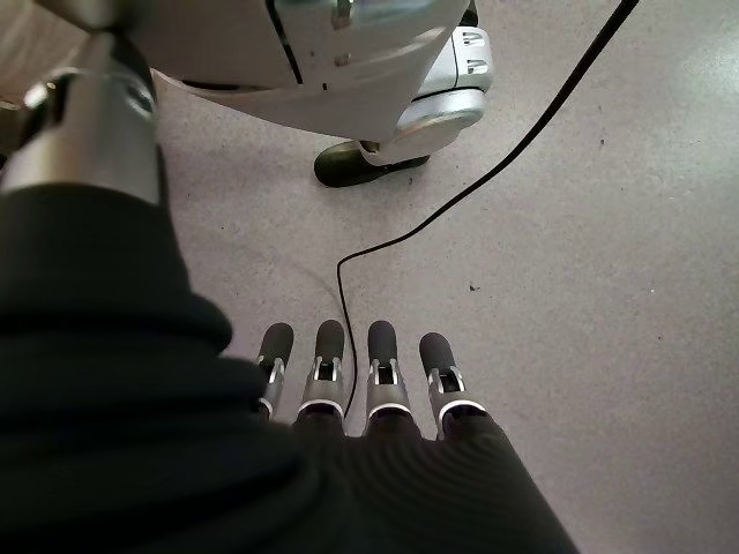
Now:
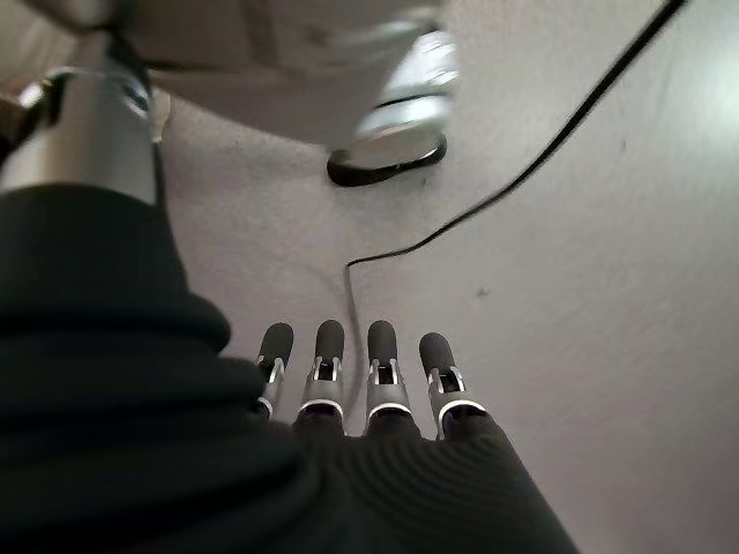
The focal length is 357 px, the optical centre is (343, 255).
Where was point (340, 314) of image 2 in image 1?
[332, 317]
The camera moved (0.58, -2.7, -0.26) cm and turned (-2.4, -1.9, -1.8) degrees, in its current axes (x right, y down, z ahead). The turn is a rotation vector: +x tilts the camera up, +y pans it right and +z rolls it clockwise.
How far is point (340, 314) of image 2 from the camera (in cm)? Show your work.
In image 1: (332, 317)
Lens distortion: small
Corrected for the turn = (332, 317) rotated by (2.4, 1.9, 1.8) degrees = (342, 301)
Parallax in y = 301 - 314 = -13 px
Pixels from centre = 301 - 255 = 46 px
Depth = (focal length · move down - pixels from centre · move ahead) / parallax = (357 · (-2.7) - 46 · (-0.26)) / (-13) = (-963.9 - (-11.96)) / (-13) = -951.94 / (-13) = 73.2 cm
